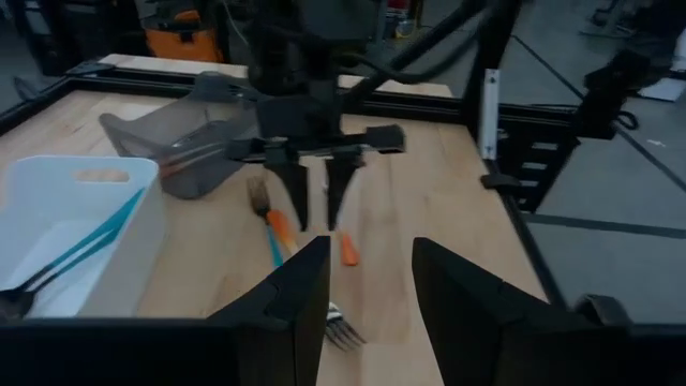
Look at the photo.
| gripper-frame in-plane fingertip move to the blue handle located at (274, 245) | 3.5 inches to the left, 5.0 inches down |
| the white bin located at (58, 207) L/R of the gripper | left |
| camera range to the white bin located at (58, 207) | 14.5 inches |
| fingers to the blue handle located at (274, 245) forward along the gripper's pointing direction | 9.8 inches |
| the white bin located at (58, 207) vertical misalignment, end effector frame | 3.2 inches down |
